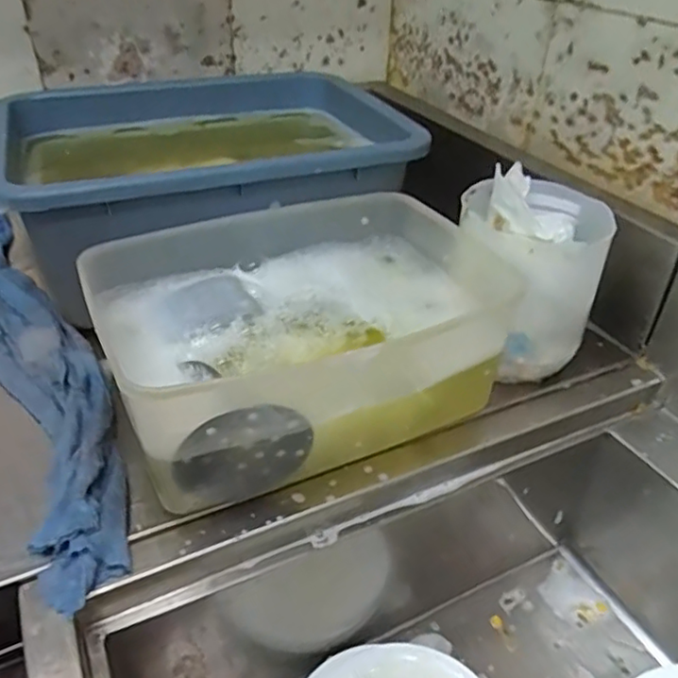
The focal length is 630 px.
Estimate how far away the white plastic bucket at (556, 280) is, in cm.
69.0
